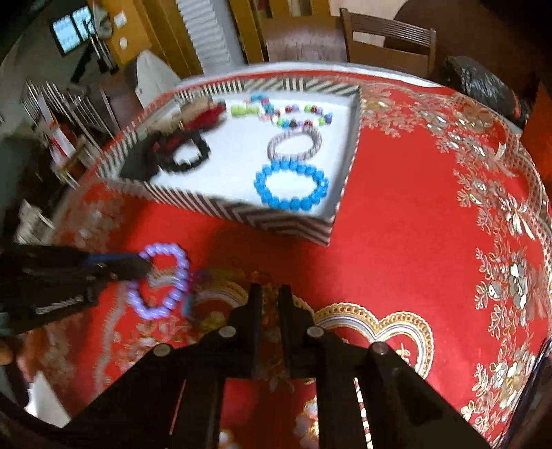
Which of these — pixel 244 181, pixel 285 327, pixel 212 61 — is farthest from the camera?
pixel 212 61

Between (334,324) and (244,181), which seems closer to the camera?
(334,324)

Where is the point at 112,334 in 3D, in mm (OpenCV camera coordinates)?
(-150, 95, 149)

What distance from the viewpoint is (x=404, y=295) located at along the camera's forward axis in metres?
0.124

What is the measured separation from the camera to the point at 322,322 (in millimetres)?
129

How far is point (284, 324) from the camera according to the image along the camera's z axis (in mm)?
87

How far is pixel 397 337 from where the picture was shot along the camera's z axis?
0.112 meters

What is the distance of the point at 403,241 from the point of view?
0.470 feet

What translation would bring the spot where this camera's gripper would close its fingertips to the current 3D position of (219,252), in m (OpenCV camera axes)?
(-0.040, -0.023, 0.041)

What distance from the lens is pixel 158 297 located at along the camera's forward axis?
0.524 feet

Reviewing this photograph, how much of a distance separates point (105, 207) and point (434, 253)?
39.6cm

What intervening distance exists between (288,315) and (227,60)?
1.194 metres

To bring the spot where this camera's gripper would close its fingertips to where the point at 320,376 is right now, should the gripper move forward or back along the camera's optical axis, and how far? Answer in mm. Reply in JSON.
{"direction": "back", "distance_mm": 69}

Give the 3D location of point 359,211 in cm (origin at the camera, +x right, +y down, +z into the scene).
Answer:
(7.8, -2.1, 16.4)

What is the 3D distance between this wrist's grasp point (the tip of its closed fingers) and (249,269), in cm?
3.4

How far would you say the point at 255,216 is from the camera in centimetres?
15.4

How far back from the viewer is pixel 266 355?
0.125m

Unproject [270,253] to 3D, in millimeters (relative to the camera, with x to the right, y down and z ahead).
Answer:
(3, 13, 161)

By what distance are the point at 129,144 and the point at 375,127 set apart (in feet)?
1.205

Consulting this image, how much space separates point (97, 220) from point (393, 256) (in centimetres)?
35.8

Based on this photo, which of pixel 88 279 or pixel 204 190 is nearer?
pixel 88 279

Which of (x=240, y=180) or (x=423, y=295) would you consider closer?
(x=423, y=295)

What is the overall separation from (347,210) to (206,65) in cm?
119.3

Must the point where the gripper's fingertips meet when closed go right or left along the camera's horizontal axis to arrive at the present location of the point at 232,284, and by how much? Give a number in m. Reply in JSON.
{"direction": "left", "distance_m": 0.027}

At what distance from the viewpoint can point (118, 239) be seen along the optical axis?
0.205 m

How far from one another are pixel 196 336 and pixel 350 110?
0.312 meters

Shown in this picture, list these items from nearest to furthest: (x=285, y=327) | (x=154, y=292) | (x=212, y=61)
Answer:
(x=285, y=327) → (x=154, y=292) → (x=212, y=61)
